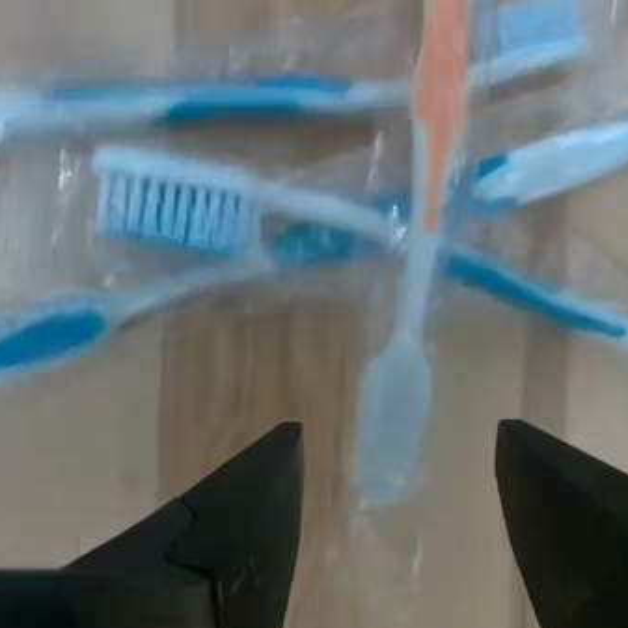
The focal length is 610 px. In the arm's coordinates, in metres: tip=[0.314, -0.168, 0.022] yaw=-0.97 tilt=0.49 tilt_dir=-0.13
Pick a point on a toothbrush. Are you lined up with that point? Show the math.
Toothbrush: pixel (399, 375)
Going straight down, the gripper lands at: (351, 425)
Offset right in the picture ≈ 0.012 m
Offset up in the picture ≈ 0.011 m
Picture right, in the arm's axes = (cos(yaw), sin(yaw)) = (cos(-0.97), sin(-0.97)) = (0.565, -0.825)
Picture up, in the arm's axes = (-sin(yaw), cos(yaw)) = (0.825, 0.565)
Move = offset right · picture right + offset up · picture up = 0.012 · (0.565, -0.825) + 0.011 · (0.825, 0.565) = (0.016, -0.004) m
Goal = tip + move = (0.314, -0.168) + (0.016, -0.004) = (0.330, -0.172) m
Distance to move = √(0.016² + (-0.004)²) = 0.016 m
Lined up (within 0.02 m)? 0.016 < 0.02, so yes
